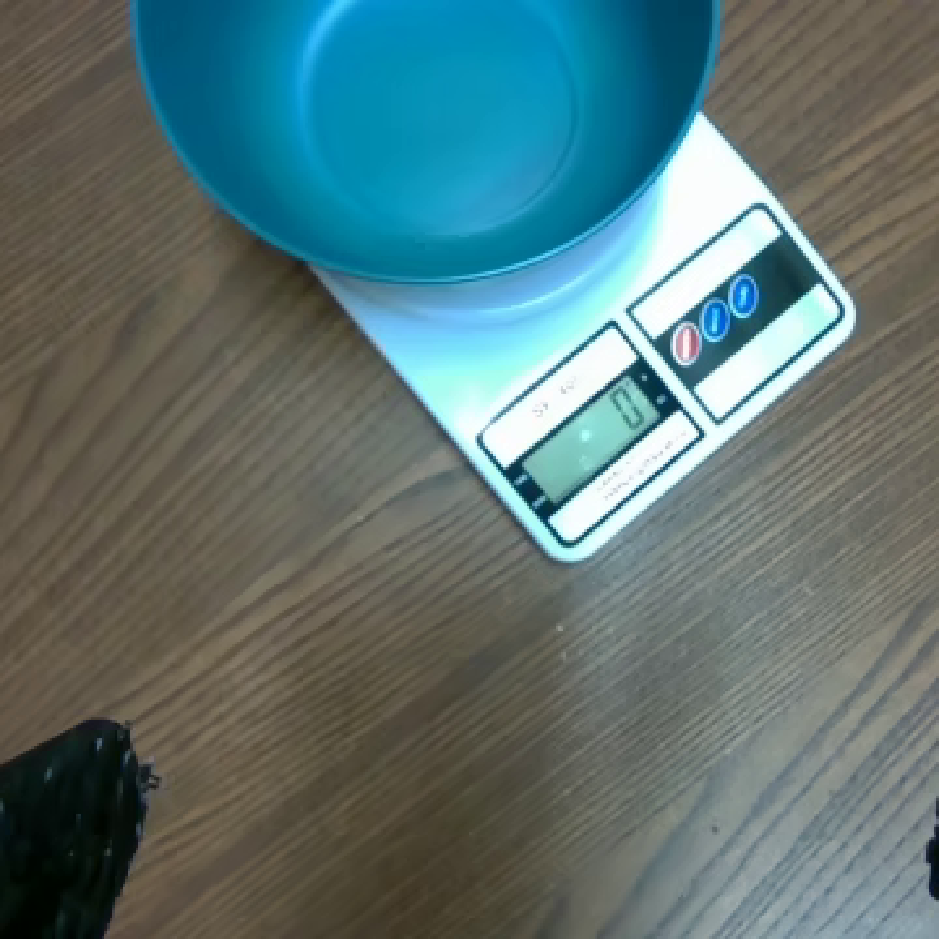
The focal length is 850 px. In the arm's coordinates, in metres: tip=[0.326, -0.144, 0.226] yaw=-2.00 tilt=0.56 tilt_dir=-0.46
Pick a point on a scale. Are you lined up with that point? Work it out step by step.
Scale: pixel (590, 363)
Spot straight below the gripper: (538, 623)
Offset right in the picture: about 0.018 m
Offset up in the picture: about 0.096 m
Picture right, in the arm's axes = (cos(yaw), sin(yaw)) = (cos(-2.00), sin(-2.00)) = (-0.416, -0.909)
Picture up, in the arm's axes = (-sin(yaw), cos(yaw)) = (0.909, -0.416)
Move = offset right * picture right + offset up * picture up = 0.018 * (-0.416, -0.909) + 0.096 * (0.909, -0.416) = (0.080, -0.056) m
Goal = tip + move = (0.326, -0.144) + (0.080, -0.056) = (0.406, -0.200) m
Distance to move = sqrt(0.080^2 + (-0.056)^2) = 0.098 m
Lined up (within 0.02 m)? 0.098 >= 0.02, so no
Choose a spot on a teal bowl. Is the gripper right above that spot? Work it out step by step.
Teal bowl: pixel (423, 134)
Spot straight below the gripper: (538, 623)
Offset right in the picture: about -0.043 m
Offset up in the picture: about 0.173 m
Picture right, in the arm's axes = (cos(yaw), sin(yaw)) = (cos(-2.00), sin(-2.00)) = (-0.416, -0.909)
Picture up, in the arm's axes = (-sin(yaw), cos(yaw)) = (0.909, -0.416)
Move = offset right * picture right + offset up * picture up = -0.043 * (-0.416, -0.909) + 0.173 * (0.909, -0.416) = (0.175, -0.033) m
Goal = tip + move = (0.326, -0.144) + (0.175, -0.033) = (0.501, -0.177) m
Distance to move = sqrt(0.175^2 + (-0.033)^2) = 0.178 m
Lined up (within 0.02 m)? 0.178 >= 0.02, so no
